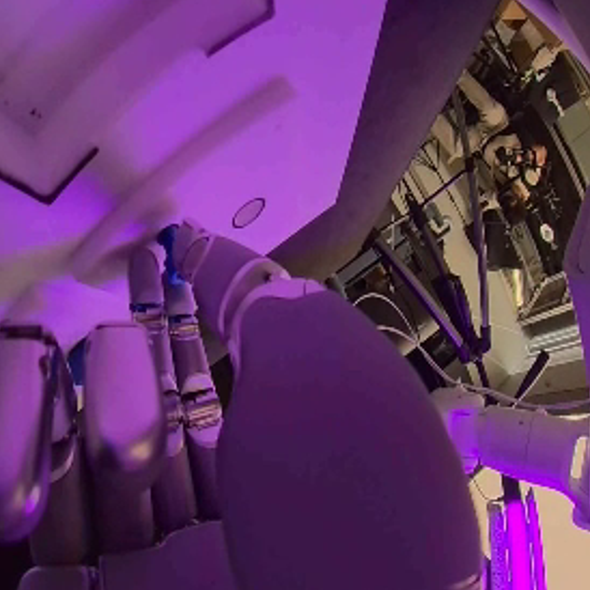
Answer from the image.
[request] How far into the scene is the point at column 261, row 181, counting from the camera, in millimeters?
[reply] Estimated at 152 millimeters.
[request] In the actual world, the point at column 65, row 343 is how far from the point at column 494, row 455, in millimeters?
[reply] 572 millimeters or so.
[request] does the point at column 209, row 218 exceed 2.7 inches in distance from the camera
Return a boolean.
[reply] True
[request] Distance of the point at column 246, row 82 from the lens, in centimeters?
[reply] It's 9.2 centimeters away.
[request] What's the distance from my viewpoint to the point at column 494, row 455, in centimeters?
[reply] 39.7 centimeters, roughly.
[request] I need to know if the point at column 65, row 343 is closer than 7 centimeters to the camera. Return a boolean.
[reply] False
